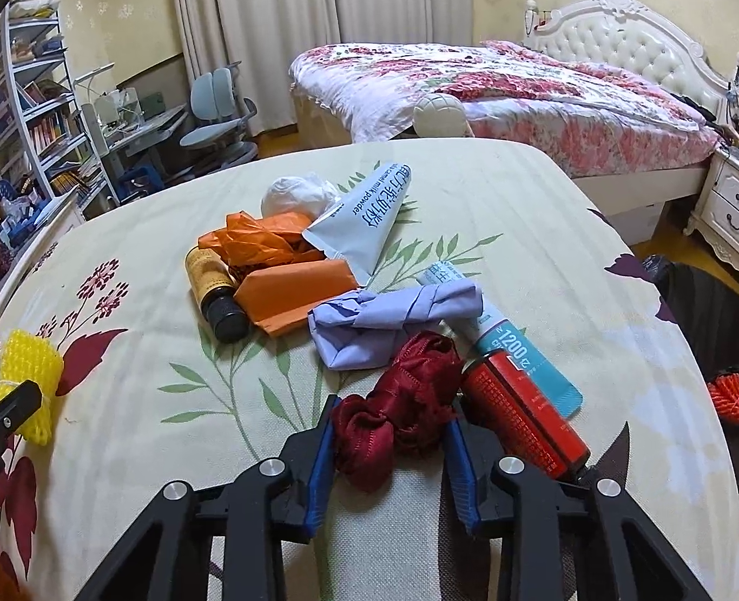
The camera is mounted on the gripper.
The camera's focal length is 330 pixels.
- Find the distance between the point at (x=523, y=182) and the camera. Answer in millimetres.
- 250 millimetres
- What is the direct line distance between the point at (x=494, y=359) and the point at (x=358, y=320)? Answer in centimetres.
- 5.6 centimetres
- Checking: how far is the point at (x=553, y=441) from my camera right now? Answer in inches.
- 3.4 inches
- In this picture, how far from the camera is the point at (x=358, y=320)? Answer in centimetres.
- 13.5 centimetres
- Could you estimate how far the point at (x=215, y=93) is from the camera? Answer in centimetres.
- 186.1 centimetres
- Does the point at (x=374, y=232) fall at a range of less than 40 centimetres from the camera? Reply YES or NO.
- YES
